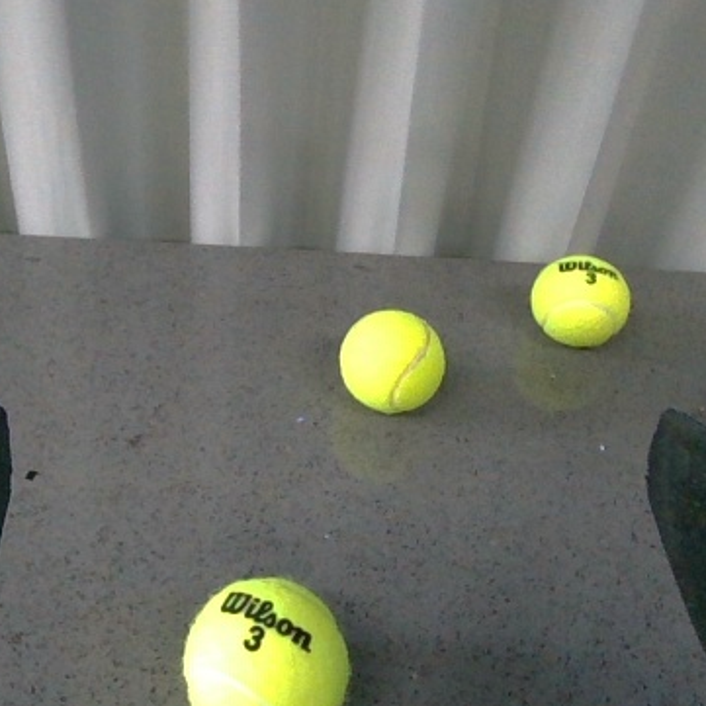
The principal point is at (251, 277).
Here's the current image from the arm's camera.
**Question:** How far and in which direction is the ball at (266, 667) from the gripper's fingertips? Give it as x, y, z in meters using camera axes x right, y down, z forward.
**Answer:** (-0.003, 0.127, 0.194)

